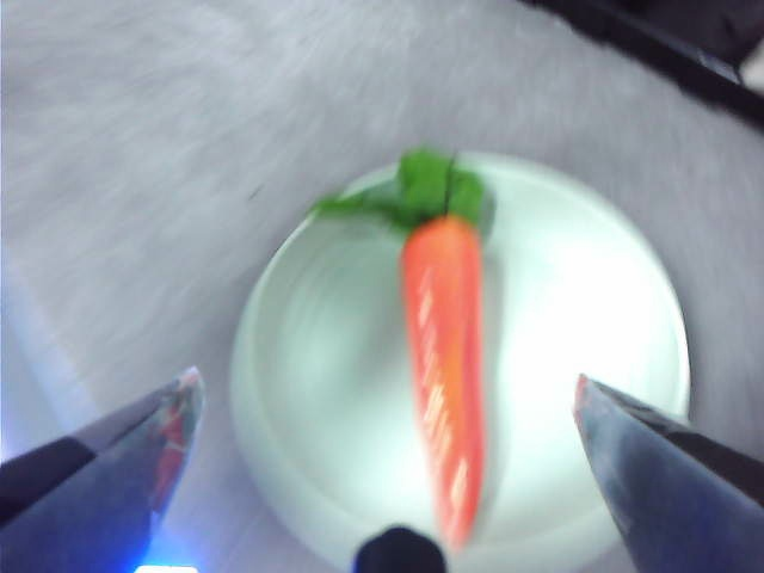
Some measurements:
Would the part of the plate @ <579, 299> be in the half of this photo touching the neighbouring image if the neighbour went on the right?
Yes
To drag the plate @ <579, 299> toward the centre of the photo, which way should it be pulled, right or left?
Left
